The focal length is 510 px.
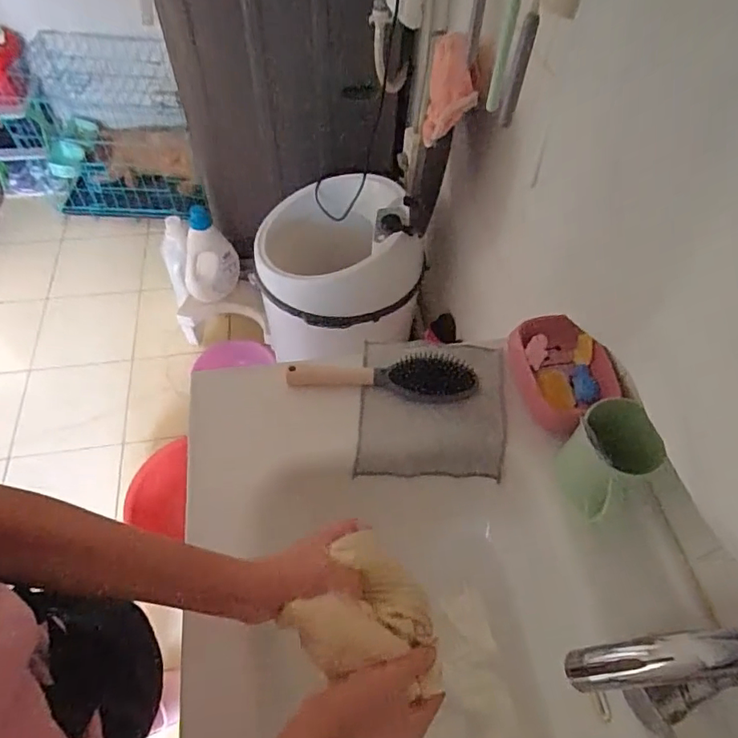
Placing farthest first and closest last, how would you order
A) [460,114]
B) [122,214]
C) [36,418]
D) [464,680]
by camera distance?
[122,214] → [36,418] → [460,114] → [464,680]

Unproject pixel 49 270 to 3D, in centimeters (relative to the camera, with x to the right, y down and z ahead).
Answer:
(-109.4, -33.6, 178.8)

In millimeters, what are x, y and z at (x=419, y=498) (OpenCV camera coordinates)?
(63, 162, 630)

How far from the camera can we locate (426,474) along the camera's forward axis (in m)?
0.606

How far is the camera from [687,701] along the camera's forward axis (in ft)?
1.265

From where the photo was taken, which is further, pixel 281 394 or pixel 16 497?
pixel 281 394

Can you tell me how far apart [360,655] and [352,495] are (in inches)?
9.71

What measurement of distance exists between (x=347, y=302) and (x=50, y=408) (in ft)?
3.184

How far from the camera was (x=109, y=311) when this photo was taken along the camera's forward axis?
178.8cm

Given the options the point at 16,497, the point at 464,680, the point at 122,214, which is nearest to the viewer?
the point at 16,497

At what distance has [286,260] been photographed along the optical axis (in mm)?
1360

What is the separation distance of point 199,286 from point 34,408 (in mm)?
579

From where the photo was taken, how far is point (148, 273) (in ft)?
5.943

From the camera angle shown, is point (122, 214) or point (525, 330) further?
point (122, 214)

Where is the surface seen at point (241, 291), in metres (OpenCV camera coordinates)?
(-0.391, -0.237, 1.580)

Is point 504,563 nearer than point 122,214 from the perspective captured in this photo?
Yes

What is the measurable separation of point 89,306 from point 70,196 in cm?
46.7

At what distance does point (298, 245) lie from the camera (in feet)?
4.365

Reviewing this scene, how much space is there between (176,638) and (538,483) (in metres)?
0.955

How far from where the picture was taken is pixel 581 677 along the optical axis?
11.74 inches

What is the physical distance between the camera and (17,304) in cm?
171.2

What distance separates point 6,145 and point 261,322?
3.627 feet

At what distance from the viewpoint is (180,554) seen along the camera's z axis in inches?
16.04
